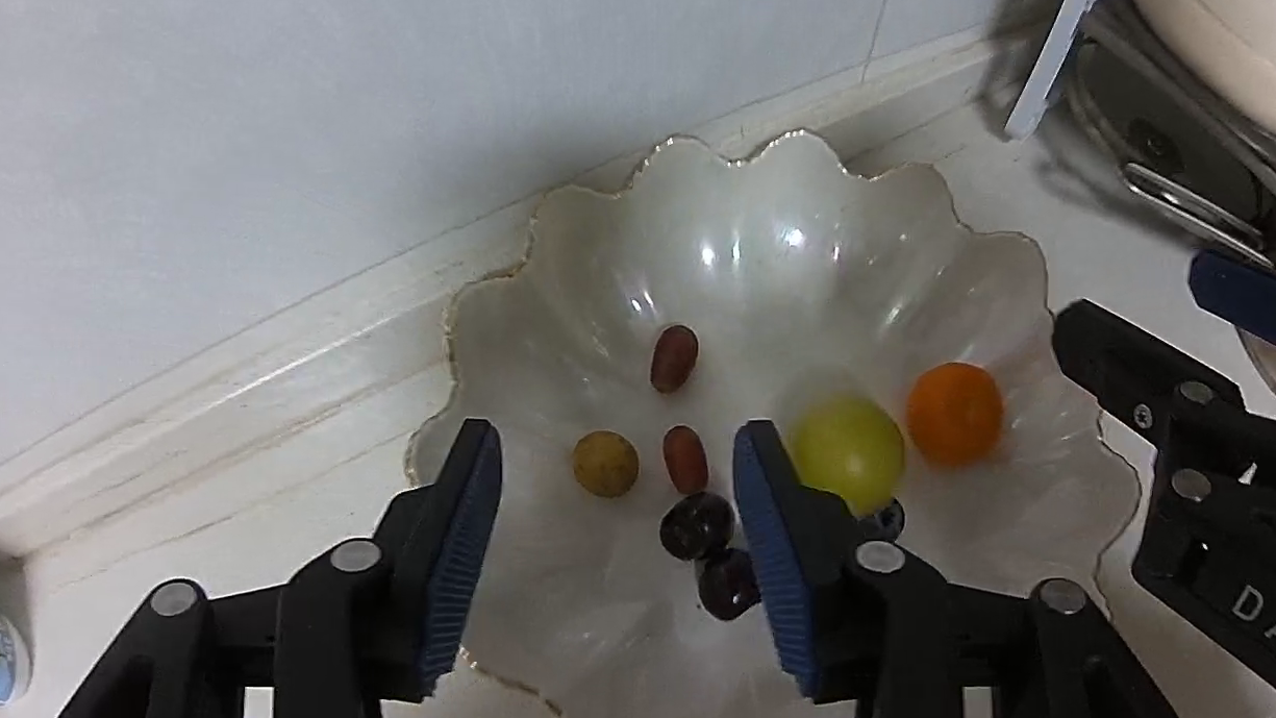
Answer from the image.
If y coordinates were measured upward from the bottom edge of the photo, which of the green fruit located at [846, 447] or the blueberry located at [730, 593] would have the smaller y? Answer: the blueberry
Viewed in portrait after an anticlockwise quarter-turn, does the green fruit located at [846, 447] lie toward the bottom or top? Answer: top
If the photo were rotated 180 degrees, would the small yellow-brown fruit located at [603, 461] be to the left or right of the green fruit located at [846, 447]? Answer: right
